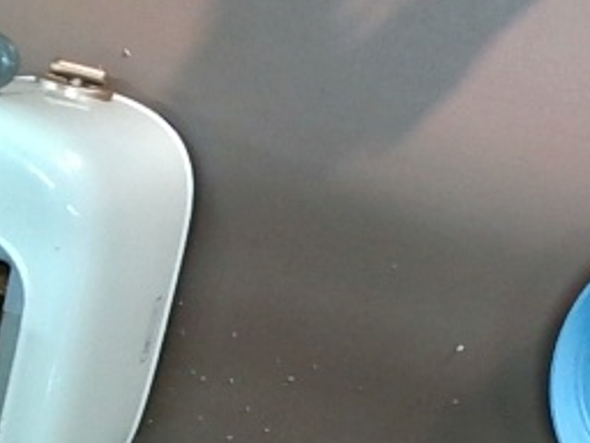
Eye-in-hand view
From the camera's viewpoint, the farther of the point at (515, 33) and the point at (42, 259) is the point at (515, 33).
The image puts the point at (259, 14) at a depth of 51.8 cm.
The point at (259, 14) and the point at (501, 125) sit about 15.2 cm from each other.
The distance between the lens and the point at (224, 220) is 53.9 cm.
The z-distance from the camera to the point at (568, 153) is 50.3 cm.
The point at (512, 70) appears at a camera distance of 50.1 cm.
